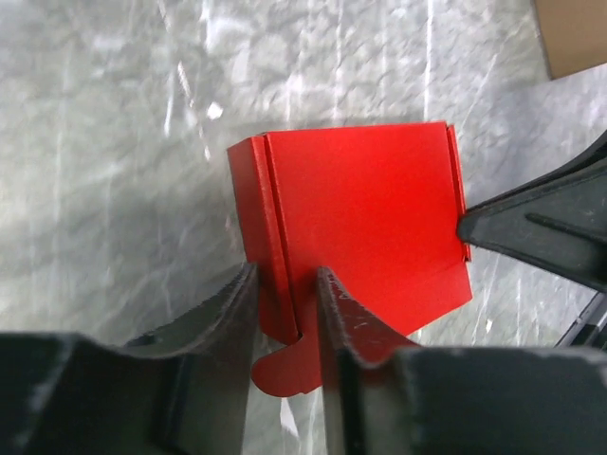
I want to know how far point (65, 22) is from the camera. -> Somewhere near 12.3 cm.
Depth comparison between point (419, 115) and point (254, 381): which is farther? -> Point (419, 115) is deeper.
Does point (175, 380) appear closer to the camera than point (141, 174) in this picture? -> Yes.
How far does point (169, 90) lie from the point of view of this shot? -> Estimated at 14.3 cm.
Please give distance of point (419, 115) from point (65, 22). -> About 18.7 cm.
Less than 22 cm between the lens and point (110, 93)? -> Yes.
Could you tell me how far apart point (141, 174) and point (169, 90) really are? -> Looks like 3.5 cm.
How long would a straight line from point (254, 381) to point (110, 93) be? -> Approximately 12.0 cm.
